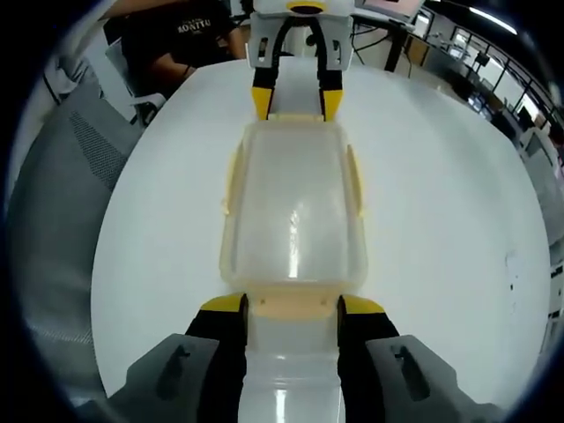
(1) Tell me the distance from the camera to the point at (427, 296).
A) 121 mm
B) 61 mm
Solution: A
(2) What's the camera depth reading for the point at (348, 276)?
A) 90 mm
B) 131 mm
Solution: B
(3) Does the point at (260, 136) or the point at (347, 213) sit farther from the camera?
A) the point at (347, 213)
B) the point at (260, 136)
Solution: B
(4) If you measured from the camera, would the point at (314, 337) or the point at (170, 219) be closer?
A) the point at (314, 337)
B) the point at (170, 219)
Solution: A
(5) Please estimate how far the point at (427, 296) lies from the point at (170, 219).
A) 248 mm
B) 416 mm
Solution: A
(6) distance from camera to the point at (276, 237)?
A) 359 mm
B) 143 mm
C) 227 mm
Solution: B
